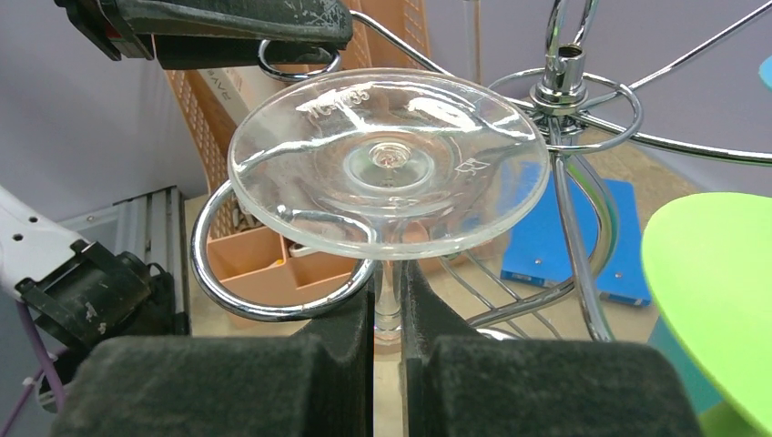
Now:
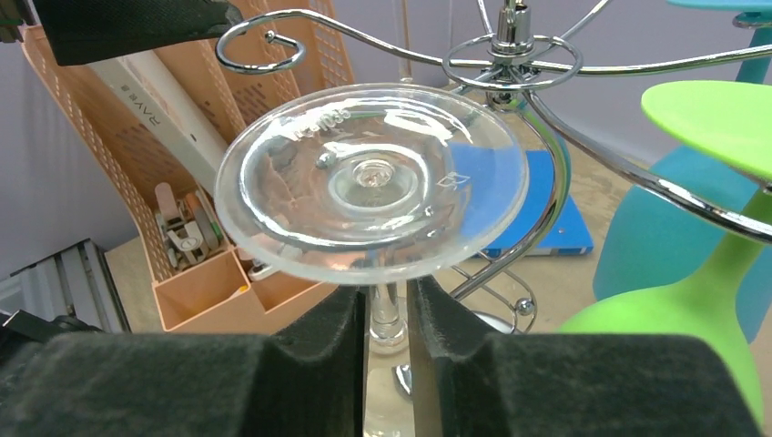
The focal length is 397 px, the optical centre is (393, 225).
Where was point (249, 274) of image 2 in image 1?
[290, 249]
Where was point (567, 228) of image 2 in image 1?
[625, 273]
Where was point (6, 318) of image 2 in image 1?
[85, 246]
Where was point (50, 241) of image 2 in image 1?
[146, 182]
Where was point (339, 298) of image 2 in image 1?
on the gripper
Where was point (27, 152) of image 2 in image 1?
[139, 103]
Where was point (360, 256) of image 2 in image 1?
moved
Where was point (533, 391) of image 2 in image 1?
on the gripper
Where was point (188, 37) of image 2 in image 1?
moved
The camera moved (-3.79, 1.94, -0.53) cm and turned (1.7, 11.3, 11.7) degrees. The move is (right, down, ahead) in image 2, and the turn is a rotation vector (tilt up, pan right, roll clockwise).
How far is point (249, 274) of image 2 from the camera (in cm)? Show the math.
In image 1: (290, 249)
Lens distortion: small
With the camera's turn undone = (290, 249) rotated by (-1.7, -11.3, -11.7) degrees = (210, 293)
Parallax in x = 210 − 249 = -39 px
Pixels from centre = 210 − 393 = -183 px
Depth = (focal length × move right − pixels from centre × move ahead) ÷ parallax = (397 × (-3.79) − (-183) × (-0.53)) ÷ (-39) = (-1504.63 − 96.99) ÷ (-39) = -1601.62 ÷ (-39) = 41.1 cm
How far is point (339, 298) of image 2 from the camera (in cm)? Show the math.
In image 1: it moves with the camera, so can't triangulate
Estimated depth ≈ 10.3 cm
